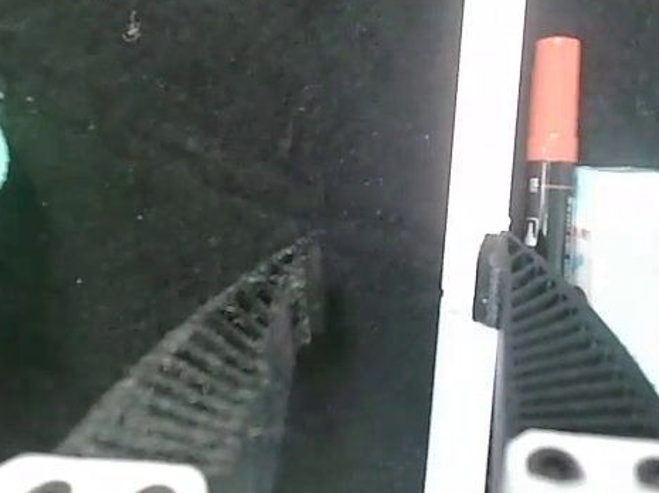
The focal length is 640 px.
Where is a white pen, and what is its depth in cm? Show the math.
Position in the image: (485, 101)
Opposite edges: (447, 211), (509, 216)
Size in pixels = √((509 − 447)² + (216 − 211)²) = 62 px
True size ≈ 1.3 cm
Depth = focal length × true size / size in pixels = 640 × 1.3 / 62 = 13.4 cm
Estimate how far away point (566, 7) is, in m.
0.14
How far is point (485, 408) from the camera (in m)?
0.13
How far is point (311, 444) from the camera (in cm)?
13.9
